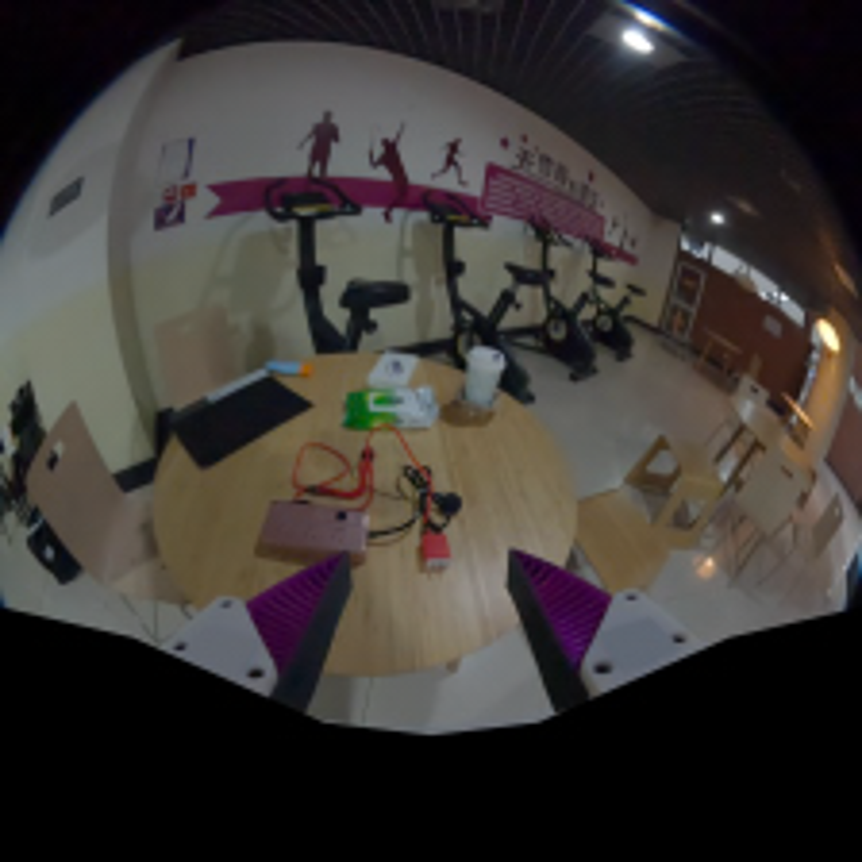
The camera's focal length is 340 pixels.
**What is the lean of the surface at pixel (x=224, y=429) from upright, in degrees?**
87

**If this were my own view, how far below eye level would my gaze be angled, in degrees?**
36

